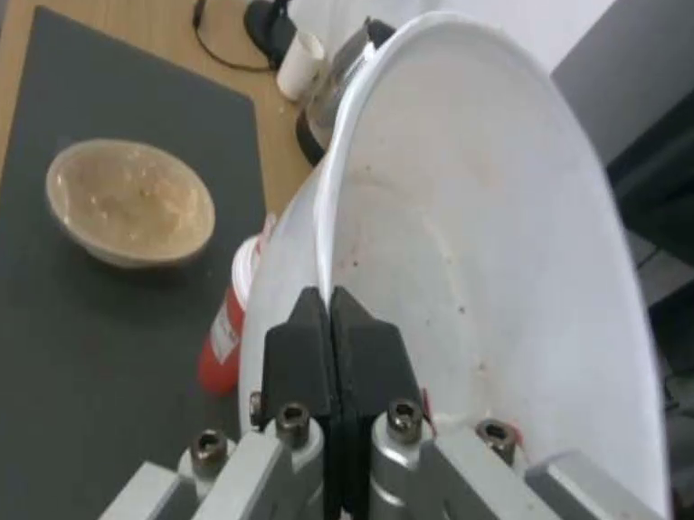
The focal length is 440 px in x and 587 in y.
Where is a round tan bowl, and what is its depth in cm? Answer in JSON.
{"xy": [127, 201], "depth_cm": 62.3}
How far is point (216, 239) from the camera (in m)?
0.703
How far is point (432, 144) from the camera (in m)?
0.228
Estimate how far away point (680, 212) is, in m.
0.483
